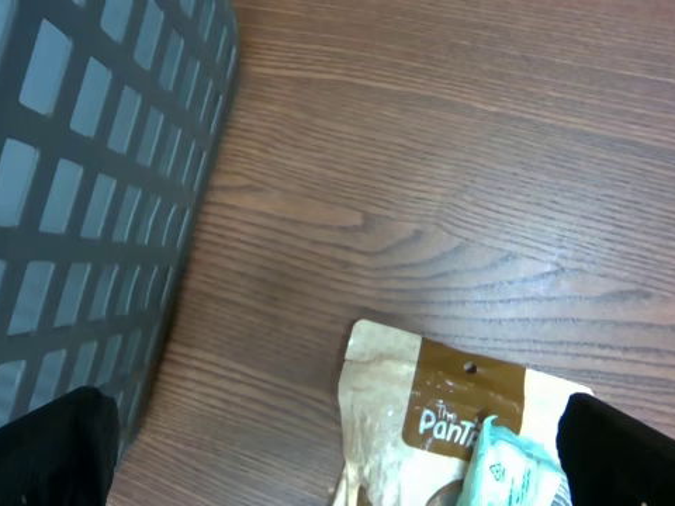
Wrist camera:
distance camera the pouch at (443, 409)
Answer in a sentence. The pouch at (443, 409) lies at roughly 0.266 m from the camera.
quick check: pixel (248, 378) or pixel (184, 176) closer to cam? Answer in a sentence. Between pixel (248, 378) and pixel (184, 176), the lens is nearest to pixel (184, 176).
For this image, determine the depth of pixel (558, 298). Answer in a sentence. Looking through the camera, pixel (558, 298) is about 0.291 m away.
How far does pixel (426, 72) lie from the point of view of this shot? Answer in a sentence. The distance from the camera to pixel (426, 72) is 0.310 m.
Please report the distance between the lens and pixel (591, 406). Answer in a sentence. The distance between the camera and pixel (591, 406) comes out to 0.085 m.
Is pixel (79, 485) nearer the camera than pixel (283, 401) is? yes
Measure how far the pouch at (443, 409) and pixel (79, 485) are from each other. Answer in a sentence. The Euclidean distance from the pouch at (443, 409) to pixel (79, 485) measures 0.217 m.
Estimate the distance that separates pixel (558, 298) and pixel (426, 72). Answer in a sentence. The real-world distance between pixel (558, 298) and pixel (426, 72) is approximately 0.173 m.
